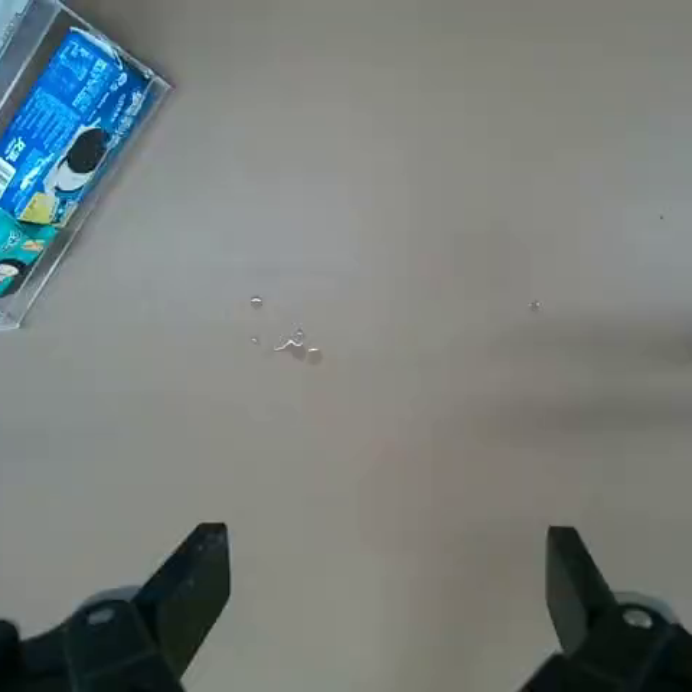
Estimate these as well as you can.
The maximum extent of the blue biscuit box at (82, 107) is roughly 181 millimeters.
